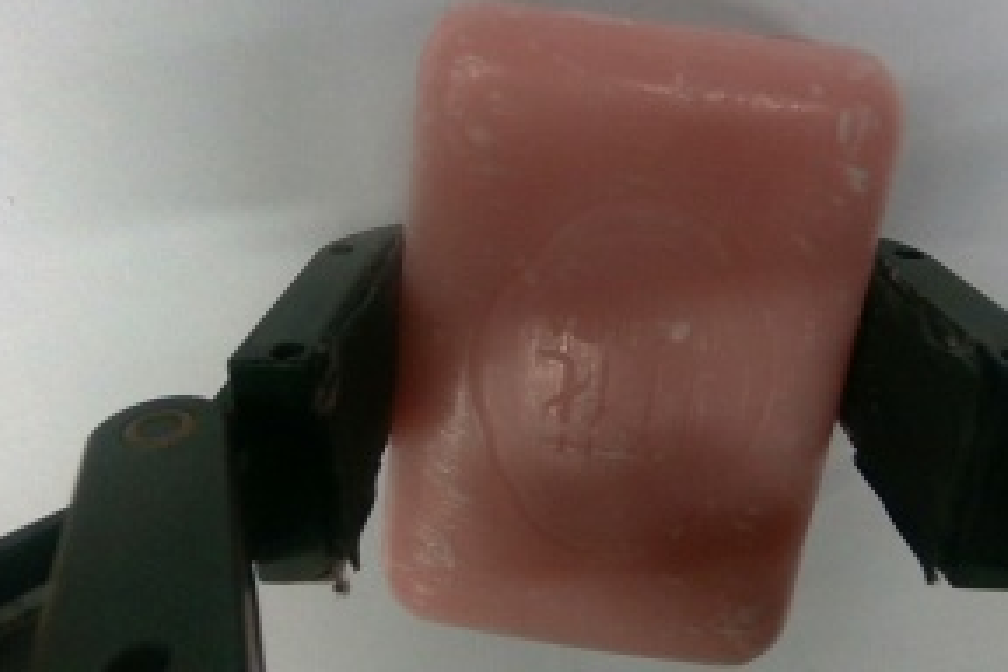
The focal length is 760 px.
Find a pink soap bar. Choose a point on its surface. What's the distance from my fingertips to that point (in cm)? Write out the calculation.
Where the fingertips would meet: at (597, 295), depth ≈ 11.2 cm
Pink soap bar: at (656, 159), depth ≈ 7.0 cm
Forward = object depth - fingertip depth = 7.0 - 11.2 = -4.2 cm
Right of the fingertips ≈ 0.2 cm
Down from the fingertips ≈ -1.5 cm
Distance = √(forward² + right² + down²) = √((-4.2)² + 0.2² + (-1.5)²) = 4.5 cm
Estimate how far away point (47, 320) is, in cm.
12.1
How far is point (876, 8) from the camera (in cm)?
10.3
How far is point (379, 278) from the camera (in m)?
0.082
